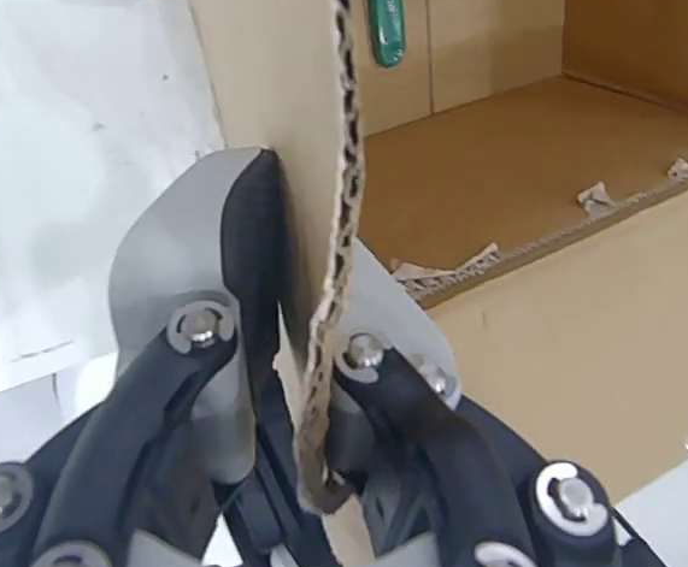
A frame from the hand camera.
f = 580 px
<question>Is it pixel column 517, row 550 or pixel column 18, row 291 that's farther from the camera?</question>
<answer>Pixel column 18, row 291.</answer>
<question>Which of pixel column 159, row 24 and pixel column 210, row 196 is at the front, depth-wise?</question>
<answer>Pixel column 210, row 196.</answer>
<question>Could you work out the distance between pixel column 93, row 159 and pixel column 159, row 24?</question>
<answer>87 mm.</answer>
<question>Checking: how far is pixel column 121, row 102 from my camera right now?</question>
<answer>310 mm.</answer>
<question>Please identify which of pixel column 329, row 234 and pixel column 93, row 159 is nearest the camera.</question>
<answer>Pixel column 329, row 234.</answer>
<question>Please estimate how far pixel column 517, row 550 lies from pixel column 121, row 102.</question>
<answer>309 mm.</answer>
